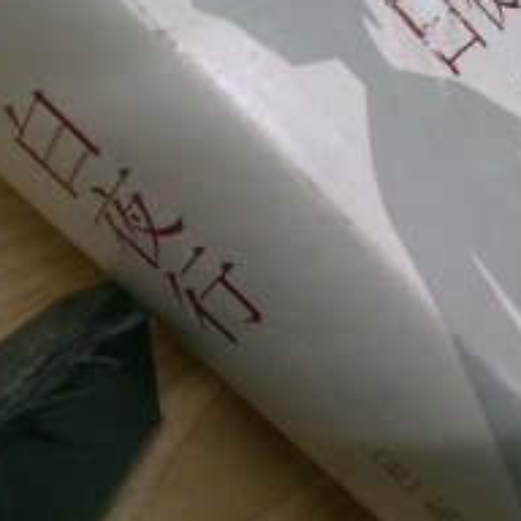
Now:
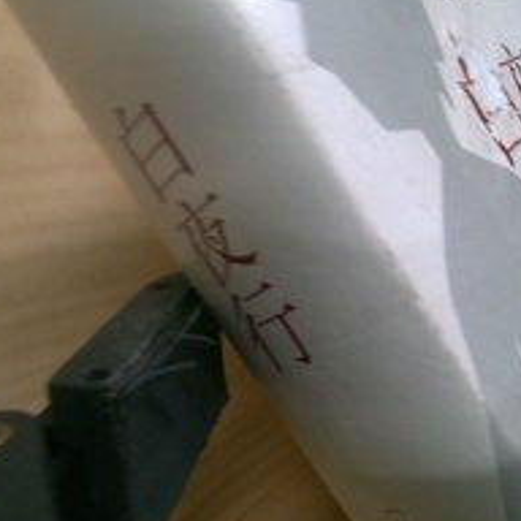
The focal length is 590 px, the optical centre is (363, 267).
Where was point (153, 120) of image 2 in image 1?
moved
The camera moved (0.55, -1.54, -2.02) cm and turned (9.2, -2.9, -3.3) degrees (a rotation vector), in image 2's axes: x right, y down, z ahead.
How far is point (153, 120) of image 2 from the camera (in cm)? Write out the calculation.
Match in image 1: it moved, so can't triangulate
Estimated depth ≈ 7.0 cm
